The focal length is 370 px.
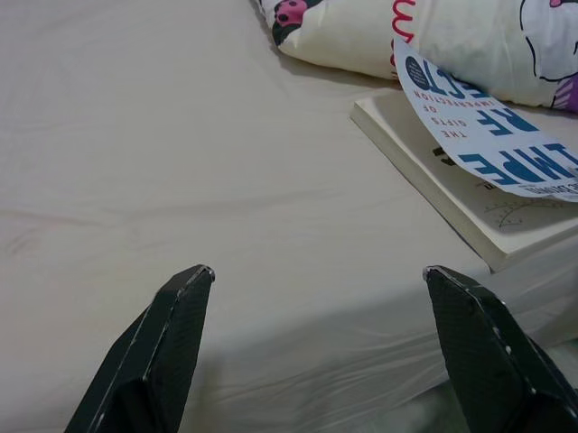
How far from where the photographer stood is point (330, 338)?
24.6cm

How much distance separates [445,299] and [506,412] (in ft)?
0.105

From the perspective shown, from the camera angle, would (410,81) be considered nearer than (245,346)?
No

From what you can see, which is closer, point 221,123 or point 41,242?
point 41,242

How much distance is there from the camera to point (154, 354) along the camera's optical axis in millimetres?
71

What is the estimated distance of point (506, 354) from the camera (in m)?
0.070

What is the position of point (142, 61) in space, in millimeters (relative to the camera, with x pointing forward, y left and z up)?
(449, 182, 186)

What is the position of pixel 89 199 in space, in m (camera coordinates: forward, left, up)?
(0.299, 0.164, 0.012)

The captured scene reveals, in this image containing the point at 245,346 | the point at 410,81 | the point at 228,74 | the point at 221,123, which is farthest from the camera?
the point at 228,74

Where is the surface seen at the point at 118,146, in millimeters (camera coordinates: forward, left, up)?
(342, 161, 63)

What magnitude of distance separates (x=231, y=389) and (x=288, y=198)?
0.145 m

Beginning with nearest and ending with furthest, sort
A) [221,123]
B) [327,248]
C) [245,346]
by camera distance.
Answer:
[245,346], [327,248], [221,123]

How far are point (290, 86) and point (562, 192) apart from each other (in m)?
0.274

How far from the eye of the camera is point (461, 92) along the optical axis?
367mm

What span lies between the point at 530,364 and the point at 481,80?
1.229ft

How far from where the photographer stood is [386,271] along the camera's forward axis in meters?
0.252

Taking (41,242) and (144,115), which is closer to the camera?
(41,242)

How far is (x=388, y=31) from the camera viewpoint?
1.195ft

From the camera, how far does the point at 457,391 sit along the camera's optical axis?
8.7 centimetres

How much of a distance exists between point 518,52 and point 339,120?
0.178 meters

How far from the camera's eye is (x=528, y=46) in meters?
0.339

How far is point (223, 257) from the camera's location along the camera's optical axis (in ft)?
0.856

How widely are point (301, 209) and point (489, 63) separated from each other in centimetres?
24.4
